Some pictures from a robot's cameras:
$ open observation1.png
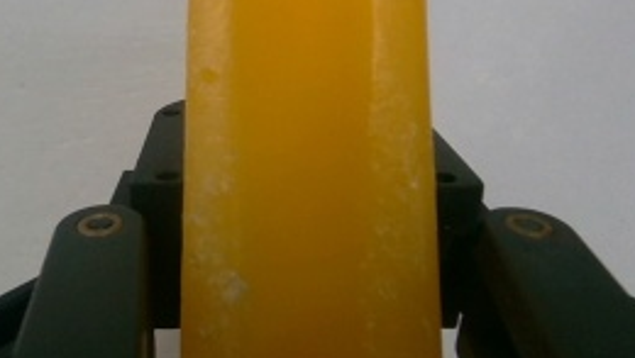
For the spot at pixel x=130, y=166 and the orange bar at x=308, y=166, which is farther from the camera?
The spot at pixel x=130, y=166 is deeper.
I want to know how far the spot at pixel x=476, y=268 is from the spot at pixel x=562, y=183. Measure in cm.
That's roughly 10 centimetres.
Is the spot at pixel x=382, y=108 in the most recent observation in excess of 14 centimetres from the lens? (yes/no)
No.
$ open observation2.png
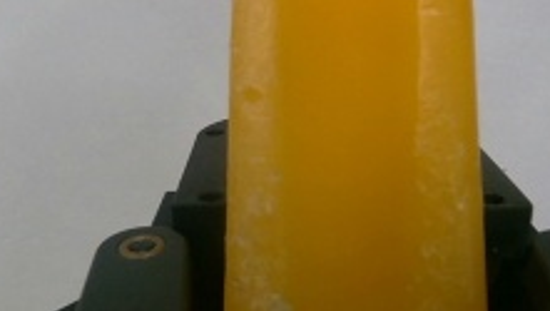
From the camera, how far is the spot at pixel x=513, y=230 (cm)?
Maybe 8 centimetres.
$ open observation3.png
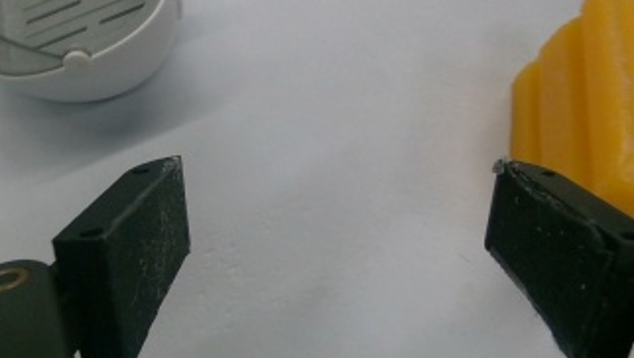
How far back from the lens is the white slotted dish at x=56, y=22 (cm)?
Roughly 19 centimetres from the viewpoint.
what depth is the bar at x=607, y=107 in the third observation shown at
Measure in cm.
Around 16 centimetres.
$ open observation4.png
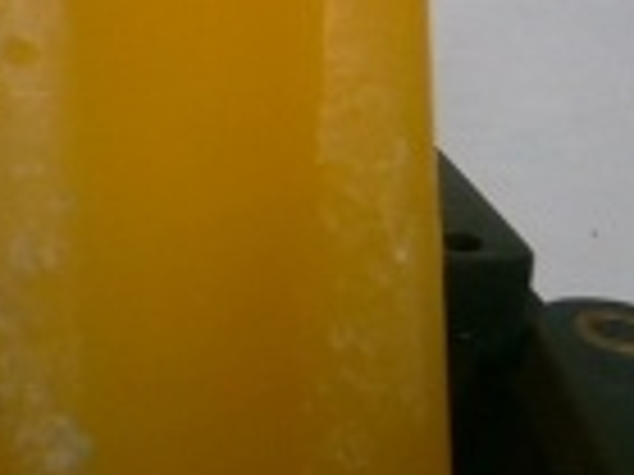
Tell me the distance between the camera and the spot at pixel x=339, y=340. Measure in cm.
It's about 7 centimetres away.
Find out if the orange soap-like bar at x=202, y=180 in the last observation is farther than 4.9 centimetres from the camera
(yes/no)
Yes.
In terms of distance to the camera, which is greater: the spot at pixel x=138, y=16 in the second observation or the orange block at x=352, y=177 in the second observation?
That's the spot at pixel x=138, y=16 in the second observation.
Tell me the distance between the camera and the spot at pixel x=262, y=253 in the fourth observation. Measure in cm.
About 7 centimetres.
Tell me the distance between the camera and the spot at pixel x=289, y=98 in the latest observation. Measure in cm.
The depth is 8 centimetres.
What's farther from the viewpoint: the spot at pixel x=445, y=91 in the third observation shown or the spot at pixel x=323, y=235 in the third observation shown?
The spot at pixel x=445, y=91 in the third observation shown, it's more distant.
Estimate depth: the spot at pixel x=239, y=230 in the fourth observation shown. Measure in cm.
Roughly 7 centimetres from the viewpoint.
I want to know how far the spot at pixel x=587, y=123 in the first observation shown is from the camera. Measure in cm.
18 centimetres, roughly.
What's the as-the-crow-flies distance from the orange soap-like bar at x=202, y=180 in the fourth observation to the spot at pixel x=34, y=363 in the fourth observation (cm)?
Looks like 2 centimetres.
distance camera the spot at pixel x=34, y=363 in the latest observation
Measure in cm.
The depth is 7 centimetres.
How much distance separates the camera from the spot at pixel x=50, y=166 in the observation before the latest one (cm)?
18 centimetres or so.
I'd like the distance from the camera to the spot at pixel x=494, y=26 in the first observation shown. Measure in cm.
Looks like 17 centimetres.
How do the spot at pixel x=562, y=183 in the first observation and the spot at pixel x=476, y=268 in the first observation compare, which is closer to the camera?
the spot at pixel x=476, y=268 in the first observation
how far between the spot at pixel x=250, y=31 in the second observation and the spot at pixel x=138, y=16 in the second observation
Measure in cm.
About 13 centimetres apart.
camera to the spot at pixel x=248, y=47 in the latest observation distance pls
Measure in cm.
I'd say 7 centimetres.
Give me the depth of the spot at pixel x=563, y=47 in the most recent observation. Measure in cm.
Its depth is about 24 centimetres.
